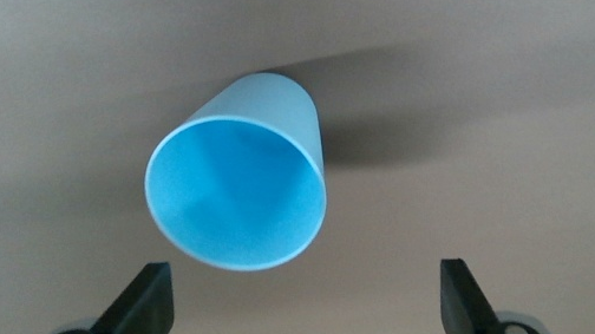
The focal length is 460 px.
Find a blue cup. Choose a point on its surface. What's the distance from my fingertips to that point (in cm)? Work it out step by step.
Where the fingertips would meet: pixel (308, 266), depth ≈ 16.4 cm
Blue cup: pixel (234, 181), depth ≈ 24.7 cm
Ahead = object depth - fingertip depth = 24.7 - 16.4 = 8.3 cm
Right of the fingertips ≈ -4.5 cm
Down from the fingertips ≈ -1.6 cm
Straight-line distance = √(ahead² + right² + down²) = √(8.3² + (-4.5)² + (-1.6)²) = 9.6 cm
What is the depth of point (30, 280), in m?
0.323
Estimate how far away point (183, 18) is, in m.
0.244
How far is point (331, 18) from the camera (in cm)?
24.1
